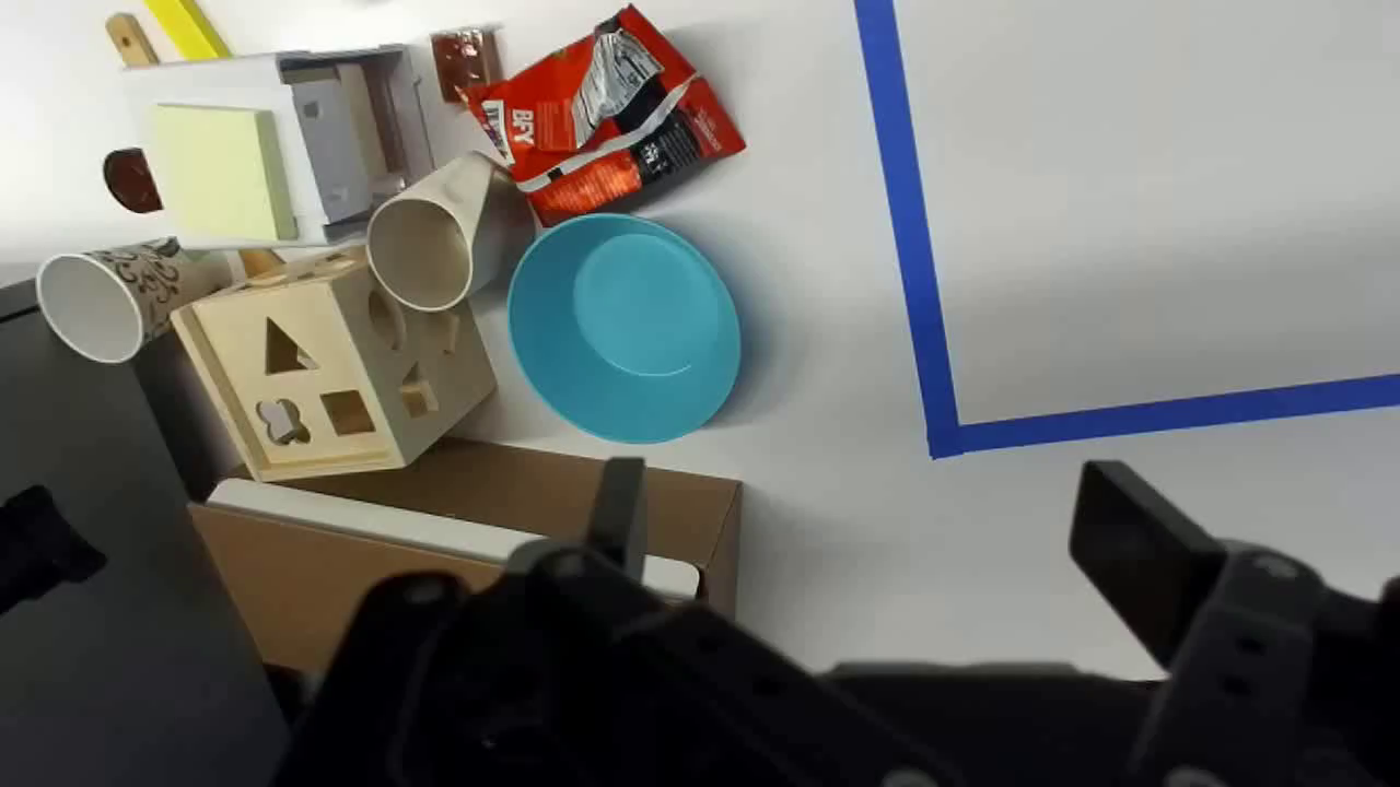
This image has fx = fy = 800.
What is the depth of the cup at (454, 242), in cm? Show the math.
Physical size ≈ 7.8 cm
Edge pixels: (415, 182), (483, 286)
Apparent size = √((483 - 415)² + (286 - 182)²) = 124 px
Distance = focal length · physical size / apparent size = 800 · 7.8 / 124 = 50.3 cm
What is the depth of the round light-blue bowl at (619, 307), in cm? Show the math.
Physical size ≈ 17.2 cm
Edge pixels: (623, 215), (623, 442)
Apparent size = 442 - 215 = 227 px
Distance = focal length · physical size / apparent size = 800 · 17.2 / 227 = 60.6 cm
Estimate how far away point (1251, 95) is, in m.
0.48
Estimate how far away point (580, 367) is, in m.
0.64
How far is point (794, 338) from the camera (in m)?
0.62
